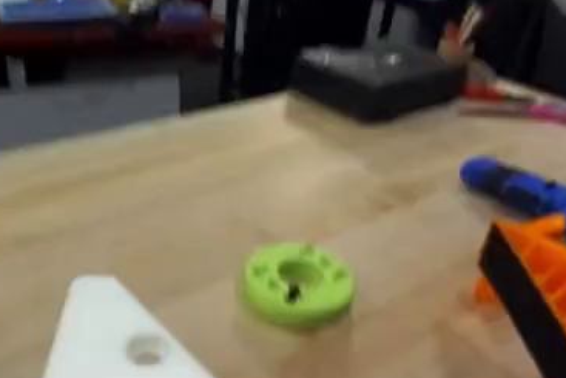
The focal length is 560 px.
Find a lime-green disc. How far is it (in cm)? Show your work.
Pixel: (298, 281)
Endpoints: (241, 286), (353, 286)
Size in the image = 353 - 241 = 112 px
Actual size ≈ 8.7 cm
Distance from the camera = focal length · actual size / size in the image = 560 · 8.7 / 112 = 43.5 cm
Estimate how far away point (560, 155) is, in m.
0.733
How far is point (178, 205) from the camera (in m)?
0.558
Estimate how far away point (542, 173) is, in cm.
67.9
